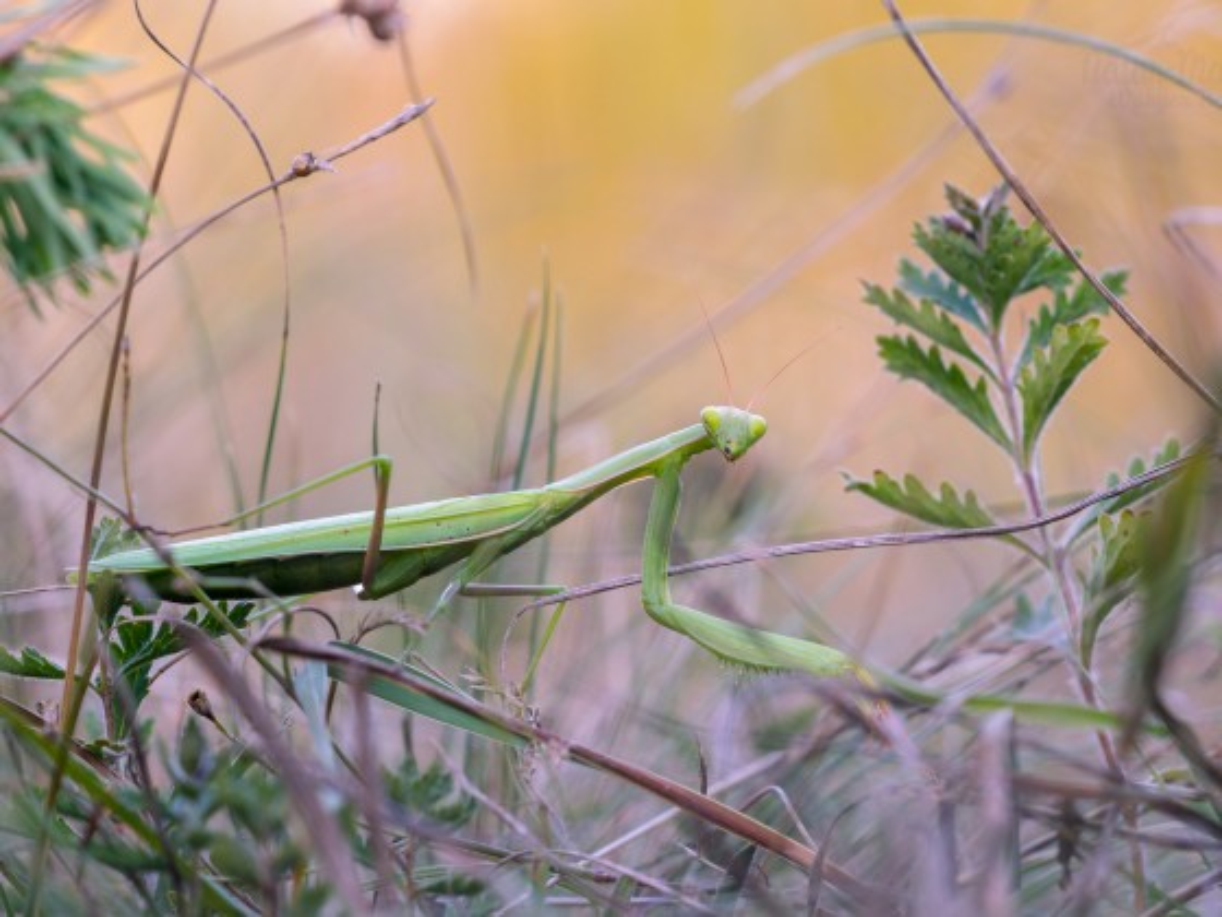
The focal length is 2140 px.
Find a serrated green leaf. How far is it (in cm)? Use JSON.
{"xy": [991, 254], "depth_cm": 22.4}
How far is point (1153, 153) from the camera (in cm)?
23.8
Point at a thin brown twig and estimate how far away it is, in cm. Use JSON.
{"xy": [871, 538], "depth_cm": 21.0}
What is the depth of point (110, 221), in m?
0.23
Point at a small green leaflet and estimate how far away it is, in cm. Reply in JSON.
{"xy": [926, 501], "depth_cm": 21.7}
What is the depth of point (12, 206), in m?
0.22
